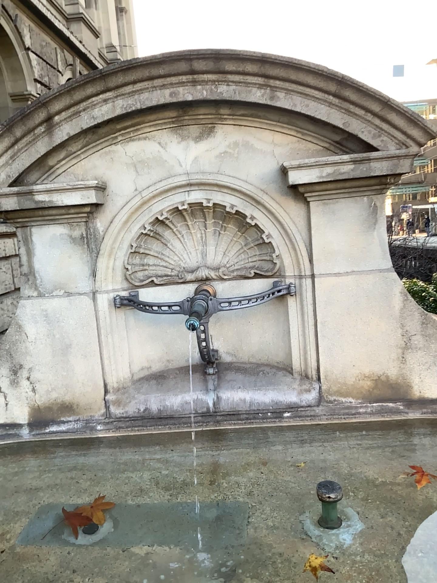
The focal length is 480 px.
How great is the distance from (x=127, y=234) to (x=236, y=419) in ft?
2.98

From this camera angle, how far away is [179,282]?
2127 millimetres

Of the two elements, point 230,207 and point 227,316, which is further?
point 227,316

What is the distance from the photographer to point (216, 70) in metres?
1.71

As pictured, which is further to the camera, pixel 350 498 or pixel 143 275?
pixel 143 275

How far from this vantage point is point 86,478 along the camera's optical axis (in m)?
2.12

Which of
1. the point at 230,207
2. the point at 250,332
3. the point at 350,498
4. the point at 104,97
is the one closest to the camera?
the point at 350,498

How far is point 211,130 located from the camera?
75.5 inches

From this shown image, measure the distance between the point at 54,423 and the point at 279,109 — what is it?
161cm

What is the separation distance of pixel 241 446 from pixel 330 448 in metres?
0.38

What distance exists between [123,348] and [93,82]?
1.07 meters

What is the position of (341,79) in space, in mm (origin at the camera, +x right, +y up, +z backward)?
(466, 772, -1820)

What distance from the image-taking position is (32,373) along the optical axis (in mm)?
2090

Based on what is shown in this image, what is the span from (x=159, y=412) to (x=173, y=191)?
94cm

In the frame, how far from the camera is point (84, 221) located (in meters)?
1.98

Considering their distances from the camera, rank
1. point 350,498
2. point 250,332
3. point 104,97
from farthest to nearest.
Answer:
point 250,332 > point 104,97 > point 350,498

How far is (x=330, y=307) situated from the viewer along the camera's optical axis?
197 centimetres

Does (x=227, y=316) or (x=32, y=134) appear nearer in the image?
(x=32, y=134)

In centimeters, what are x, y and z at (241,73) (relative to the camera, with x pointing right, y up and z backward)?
(8, 75, -171)

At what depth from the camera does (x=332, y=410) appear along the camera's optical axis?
203 cm

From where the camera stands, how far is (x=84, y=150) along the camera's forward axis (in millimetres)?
1919

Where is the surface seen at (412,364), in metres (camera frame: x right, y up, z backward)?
(0.80, -0.33, -1.99)

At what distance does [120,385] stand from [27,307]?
0.52 m
